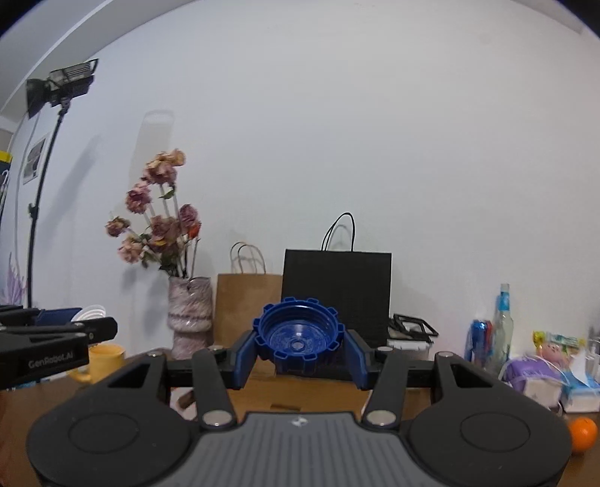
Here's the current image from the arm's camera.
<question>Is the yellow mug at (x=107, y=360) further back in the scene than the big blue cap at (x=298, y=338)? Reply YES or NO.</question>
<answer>YES</answer>
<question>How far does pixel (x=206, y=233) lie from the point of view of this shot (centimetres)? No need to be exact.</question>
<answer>about 82 centimetres</answer>
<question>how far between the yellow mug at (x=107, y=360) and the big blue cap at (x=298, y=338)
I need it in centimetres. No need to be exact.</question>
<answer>about 52 centimetres</answer>
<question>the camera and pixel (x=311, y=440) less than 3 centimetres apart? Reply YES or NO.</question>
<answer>NO</answer>
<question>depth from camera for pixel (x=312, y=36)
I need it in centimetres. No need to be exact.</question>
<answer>about 77 centimetres</answer>
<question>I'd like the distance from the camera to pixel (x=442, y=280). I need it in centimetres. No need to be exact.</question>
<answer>about 67 centimetres</answer>
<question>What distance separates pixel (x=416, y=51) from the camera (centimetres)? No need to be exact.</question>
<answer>about 69 centimetres</answer>
